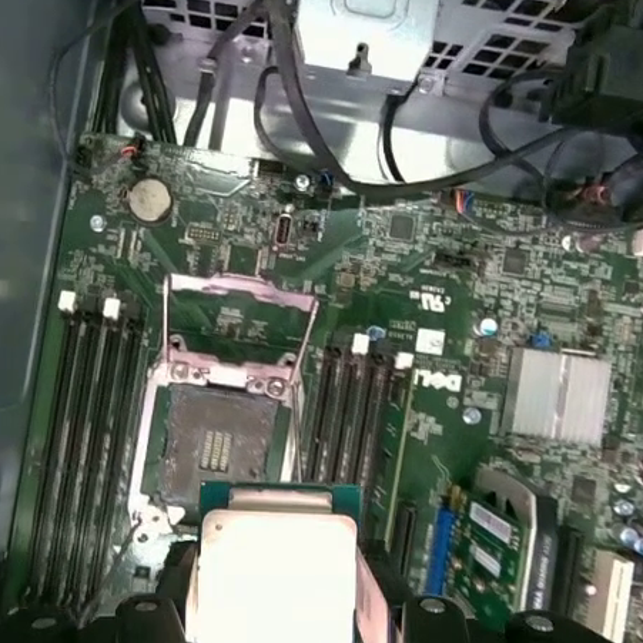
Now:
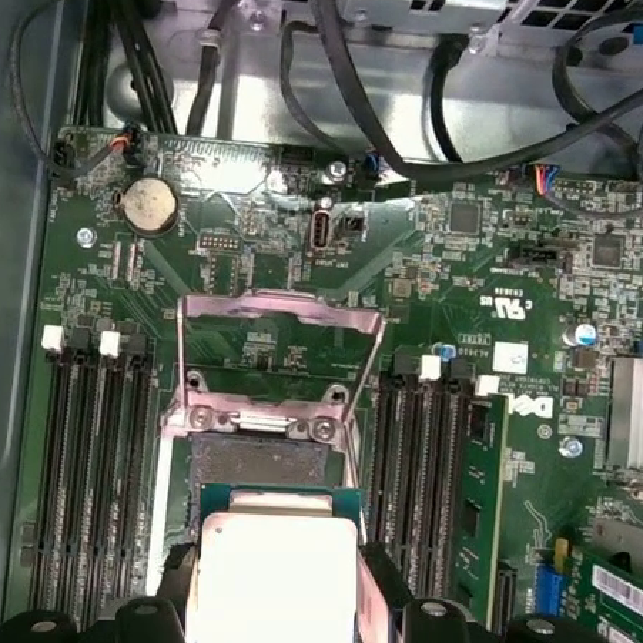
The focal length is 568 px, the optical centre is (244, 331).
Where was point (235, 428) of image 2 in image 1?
[206, 382]
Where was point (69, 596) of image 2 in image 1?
[67, 505]
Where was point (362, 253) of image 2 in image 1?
[318, 250]
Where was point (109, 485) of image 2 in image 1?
[103, 421]
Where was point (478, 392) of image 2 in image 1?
[397, 366]
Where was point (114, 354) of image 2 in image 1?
[114, 317]
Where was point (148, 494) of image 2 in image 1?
[134, 430]
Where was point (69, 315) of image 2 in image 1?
[80, 284]
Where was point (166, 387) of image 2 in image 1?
[153, 346]
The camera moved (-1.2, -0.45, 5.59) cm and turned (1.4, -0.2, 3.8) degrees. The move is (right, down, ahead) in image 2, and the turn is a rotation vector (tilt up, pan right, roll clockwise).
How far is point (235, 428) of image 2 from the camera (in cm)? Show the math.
In image 1: (206, 382)
Lens distortion: small
Without the rotation = (206, 382) rotated by (-1.4, 0.2, -3.8) degrees = (212, 398)
Shift in y = 398 - 428 = -30 px
Pixels from centre = 398 - 331 = 67 px
Depth = (focal length * move down - pixels from centre * move ahead) / shift = (568 * (-0.45) - 67 * 5.59) / (-30) = (-255.6 - 374.53) / (-30) = -630.13 / (-30) = 21.0 cm
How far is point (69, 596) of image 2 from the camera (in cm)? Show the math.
In image 1: (67, 505)
Lens distortion: small
Without the rotation = (67, 505) rotated by (-1.4, 0.2, -3.8) degrees = (80, 532)
Shift in y = 532 - 596 = -64 px
Pixels from centre = 532 - 331 = 201 px
Depth = (focal length * move down - pixels from centre * move ahead) / shift = (568 * (-0.45) - 201 * 5.59) / (-64) = (-255.6 - 1123.59) / (-64) = -1379.19 / (-64) = 21.5 cm
